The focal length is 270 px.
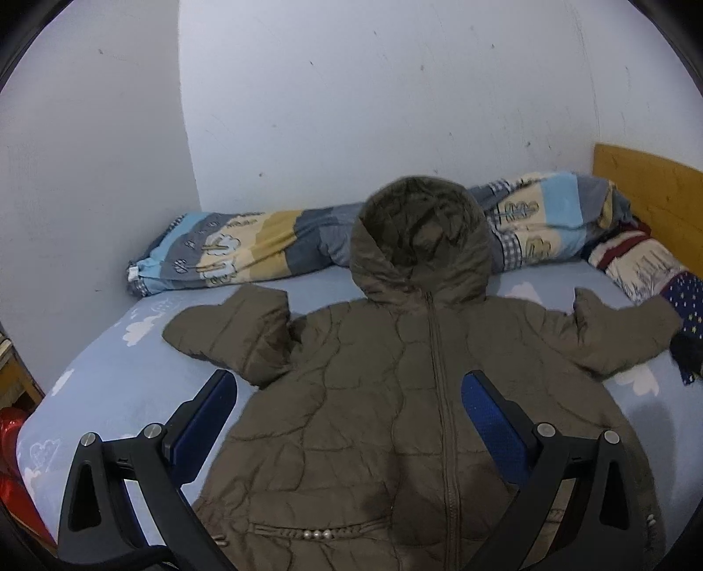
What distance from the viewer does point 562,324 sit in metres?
0.360

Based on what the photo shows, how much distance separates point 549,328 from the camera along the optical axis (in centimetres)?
36.7

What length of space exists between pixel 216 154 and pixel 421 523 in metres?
1.351

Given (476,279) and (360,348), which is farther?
(476,279)

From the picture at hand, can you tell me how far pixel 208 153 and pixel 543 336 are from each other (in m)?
1.363

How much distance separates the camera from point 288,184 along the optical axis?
1052 mm

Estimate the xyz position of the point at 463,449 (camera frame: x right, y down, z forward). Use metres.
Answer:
(0.117, 0.160, 0.231)

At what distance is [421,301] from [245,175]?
971 mm

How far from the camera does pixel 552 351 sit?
0.324m

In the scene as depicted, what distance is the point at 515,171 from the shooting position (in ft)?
2.934

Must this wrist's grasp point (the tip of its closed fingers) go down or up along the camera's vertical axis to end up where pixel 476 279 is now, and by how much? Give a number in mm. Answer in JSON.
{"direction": "up", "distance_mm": 63}

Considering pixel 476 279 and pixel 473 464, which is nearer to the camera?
pixel 473 464

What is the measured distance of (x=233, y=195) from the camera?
1094mm

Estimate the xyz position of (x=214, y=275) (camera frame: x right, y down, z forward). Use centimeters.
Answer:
(-38.1, -5.5, 69.4)

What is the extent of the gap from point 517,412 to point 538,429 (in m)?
0.012

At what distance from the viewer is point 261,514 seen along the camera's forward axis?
18.9 cm

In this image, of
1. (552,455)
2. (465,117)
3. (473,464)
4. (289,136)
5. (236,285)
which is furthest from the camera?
(289,136)

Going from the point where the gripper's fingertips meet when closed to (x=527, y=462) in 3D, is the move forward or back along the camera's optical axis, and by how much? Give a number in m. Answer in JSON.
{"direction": "back", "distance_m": 0.077}

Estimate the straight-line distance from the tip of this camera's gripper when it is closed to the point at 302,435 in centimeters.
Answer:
19.4

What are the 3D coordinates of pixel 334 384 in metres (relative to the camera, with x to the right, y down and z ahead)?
(-0.021, 0.117, 0.340)

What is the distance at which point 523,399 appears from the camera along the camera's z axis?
0.269 meters

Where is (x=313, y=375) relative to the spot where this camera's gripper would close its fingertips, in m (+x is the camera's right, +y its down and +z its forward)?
(-0.050, 0.076, 0.229)

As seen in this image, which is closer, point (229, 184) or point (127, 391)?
point (127, 391)

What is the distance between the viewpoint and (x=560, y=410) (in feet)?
0.775

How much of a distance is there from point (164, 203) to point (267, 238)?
0.603 meters

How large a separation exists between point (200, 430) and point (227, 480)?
22.8cm

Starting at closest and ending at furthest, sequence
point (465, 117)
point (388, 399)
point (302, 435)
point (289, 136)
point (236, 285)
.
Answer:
point (302, 435), point (388, 399), point (236, 285), point (465, 117), point (289, 136)
